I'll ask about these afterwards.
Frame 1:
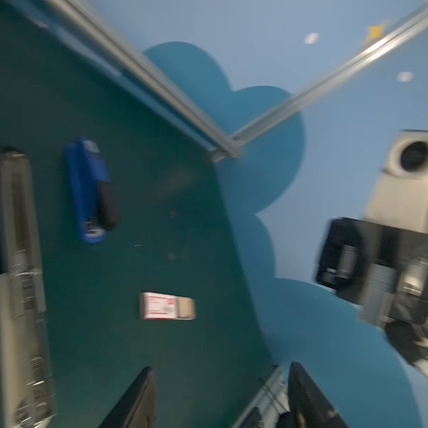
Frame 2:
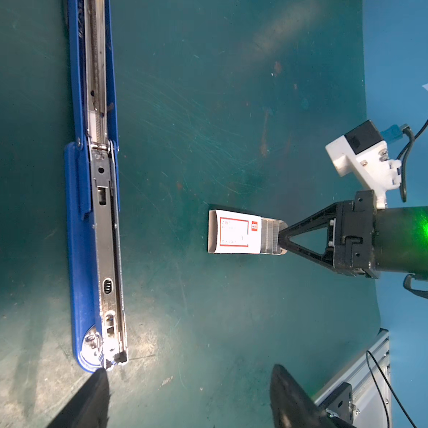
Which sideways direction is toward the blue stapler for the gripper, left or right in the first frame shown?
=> left
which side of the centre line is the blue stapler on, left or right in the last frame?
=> left
